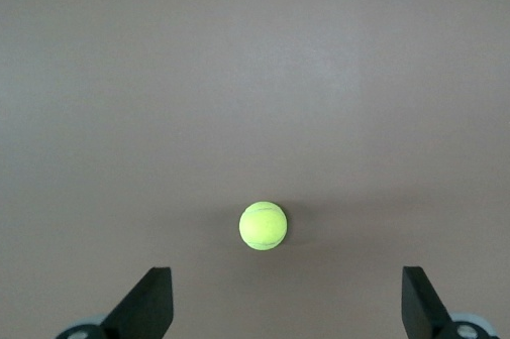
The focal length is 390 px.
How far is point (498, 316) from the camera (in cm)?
56.6
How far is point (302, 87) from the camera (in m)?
0.554
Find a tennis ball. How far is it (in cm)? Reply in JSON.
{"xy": [264, 223], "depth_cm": 51.8}
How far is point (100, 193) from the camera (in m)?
0.557
